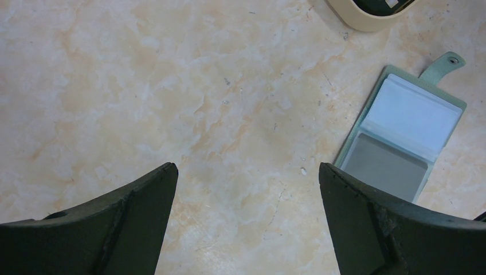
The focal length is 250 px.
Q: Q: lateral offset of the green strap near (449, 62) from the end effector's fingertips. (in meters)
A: right 0.226 m
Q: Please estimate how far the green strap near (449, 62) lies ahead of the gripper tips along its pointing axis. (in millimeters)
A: roughly 159 mm
